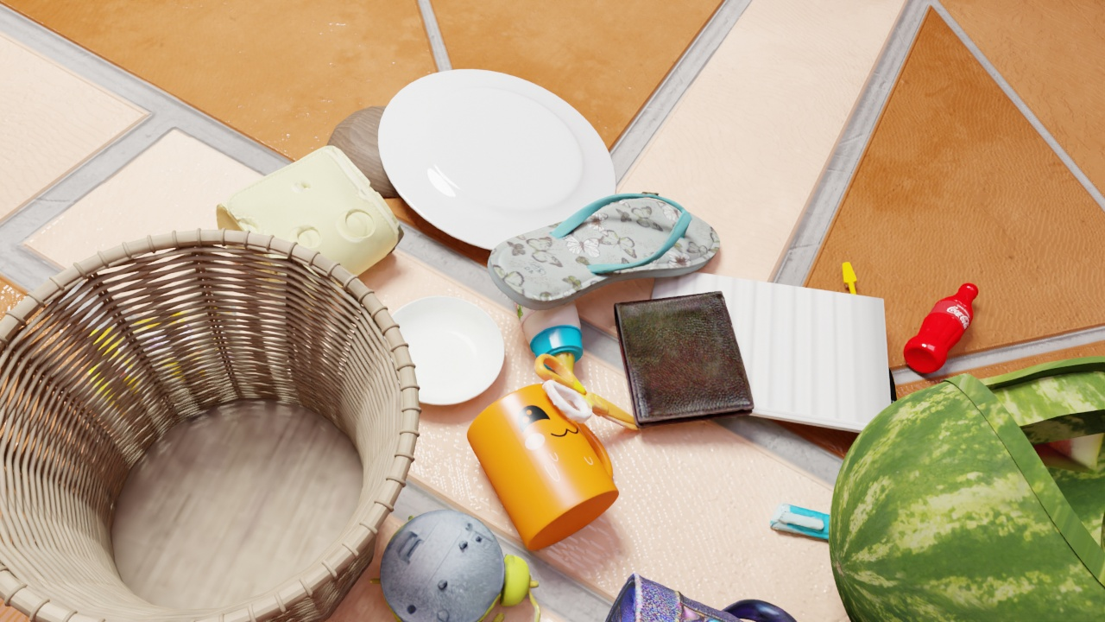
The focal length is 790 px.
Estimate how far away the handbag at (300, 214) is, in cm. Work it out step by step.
Endpoints: (220, 228), (337, 147)
Physical span ≈ 12.2 cm
Apparent span = √((337 - 220)² + (228 - 147)²) = 142 px
Distance = focal length · physical span / apparent span = 790 · 12.2 / 142 = 67.9 cm
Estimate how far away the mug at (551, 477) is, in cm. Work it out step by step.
Endpoints: (506, 395), (581, 529)
Physical span ≈ 11.7 cm
Apparent span = √((581 - 506)² + (529 - 395)²) = 154 px
Distance = focal length · physical span / apparent span = 790 · 11.7 / 154 = 60.0 cm
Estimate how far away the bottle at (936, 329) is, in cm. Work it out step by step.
Endpoints: (975, 284), (913, 370)
Physical span ≈ 10.1 cm
Apparent span = √((975 - 913)² + (370 - 284)²) = 106 px
Distance = focal length · physical span / apparent span = 790 · 10.1 / 106 = 75.3 cm
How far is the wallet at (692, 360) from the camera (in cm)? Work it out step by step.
Endpoints: (624, 368), (741, 353)
Physical span ≈ 10.0 cm
Apparent span = √((741 - 624)² + (368 - 353)²) = 118 px
Distance = focal length · physical span / apparent span = 790 · 10.0 / 118 = 66.9 cm
